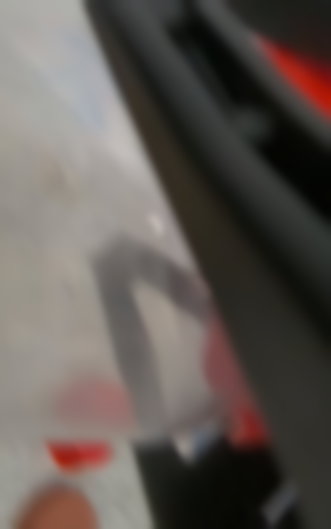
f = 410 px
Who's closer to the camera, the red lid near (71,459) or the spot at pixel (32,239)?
The spot at pixel (32,239).

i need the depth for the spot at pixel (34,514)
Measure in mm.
378 millimetres.

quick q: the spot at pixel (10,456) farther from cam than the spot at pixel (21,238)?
Yes.

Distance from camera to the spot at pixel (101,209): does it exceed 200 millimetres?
No.

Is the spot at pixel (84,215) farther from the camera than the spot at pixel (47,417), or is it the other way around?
The spot at pixel (47,417).

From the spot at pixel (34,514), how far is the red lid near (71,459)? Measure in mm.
51 millimetres.

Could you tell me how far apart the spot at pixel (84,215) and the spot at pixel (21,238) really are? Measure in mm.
12 millimetres.

